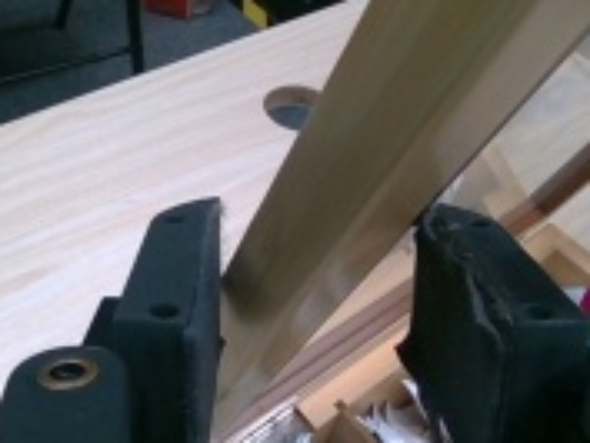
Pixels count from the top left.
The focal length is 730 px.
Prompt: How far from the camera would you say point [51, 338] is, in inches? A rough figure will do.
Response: 14

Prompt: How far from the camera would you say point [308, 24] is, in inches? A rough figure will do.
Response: 22

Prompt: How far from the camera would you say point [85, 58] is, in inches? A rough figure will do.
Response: 58

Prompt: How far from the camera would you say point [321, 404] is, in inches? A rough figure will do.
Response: 10

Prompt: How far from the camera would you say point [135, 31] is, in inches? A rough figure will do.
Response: 49

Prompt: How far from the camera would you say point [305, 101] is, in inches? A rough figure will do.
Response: 20

